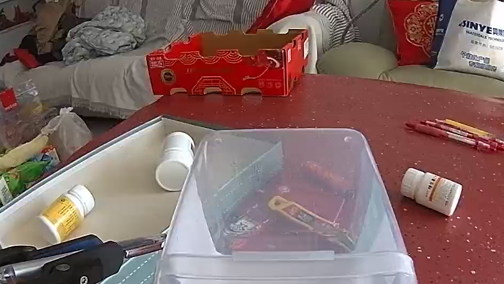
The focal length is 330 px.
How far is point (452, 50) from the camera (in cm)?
102.3
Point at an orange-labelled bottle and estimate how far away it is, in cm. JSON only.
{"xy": [431, 191], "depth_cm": 29.3}
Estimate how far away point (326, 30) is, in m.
1.231
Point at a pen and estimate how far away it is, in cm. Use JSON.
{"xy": [27, 269], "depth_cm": 12.1}
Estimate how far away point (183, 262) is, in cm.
8.3
